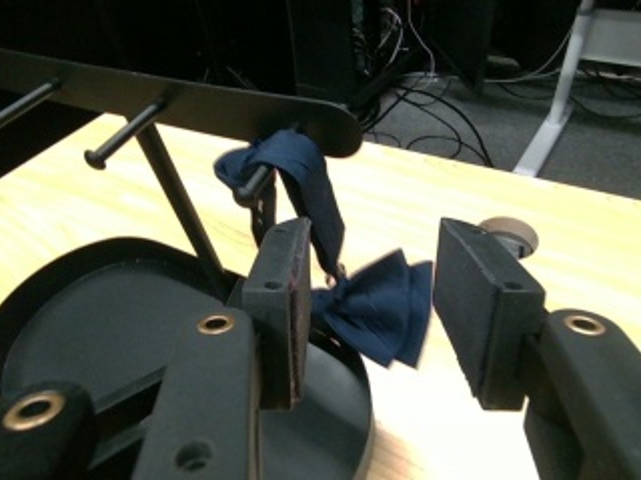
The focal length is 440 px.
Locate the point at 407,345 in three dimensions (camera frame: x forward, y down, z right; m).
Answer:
(0.192, 0.047, 0.039)

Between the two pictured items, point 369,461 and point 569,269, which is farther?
point 569,269

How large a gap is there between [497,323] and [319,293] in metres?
0.15

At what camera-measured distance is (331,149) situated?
0.17 meters

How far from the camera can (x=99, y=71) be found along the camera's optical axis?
19.4 centimetres

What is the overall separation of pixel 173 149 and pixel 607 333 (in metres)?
0.52

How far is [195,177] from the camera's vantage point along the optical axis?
0.47 m

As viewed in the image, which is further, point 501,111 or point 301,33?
point 501,111

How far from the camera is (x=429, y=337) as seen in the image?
11.53 inches

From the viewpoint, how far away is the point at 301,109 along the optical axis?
0.519 feet

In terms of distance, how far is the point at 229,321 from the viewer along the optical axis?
70mm

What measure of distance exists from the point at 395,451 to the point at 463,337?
18.8cm

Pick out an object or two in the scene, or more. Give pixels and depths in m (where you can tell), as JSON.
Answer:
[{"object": "peg", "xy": [253, 183], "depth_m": 0.145}, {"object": "crossbar", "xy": [165, 95], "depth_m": 0.185}, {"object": "bow tie", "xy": [379, 305]}]

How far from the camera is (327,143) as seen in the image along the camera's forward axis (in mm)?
164

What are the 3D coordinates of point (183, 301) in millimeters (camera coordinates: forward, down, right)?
(346, 48, -107)

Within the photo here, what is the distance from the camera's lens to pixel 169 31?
1.36 metres

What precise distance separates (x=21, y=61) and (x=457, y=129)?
5.016ft

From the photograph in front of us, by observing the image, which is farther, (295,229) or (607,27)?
(607,27)
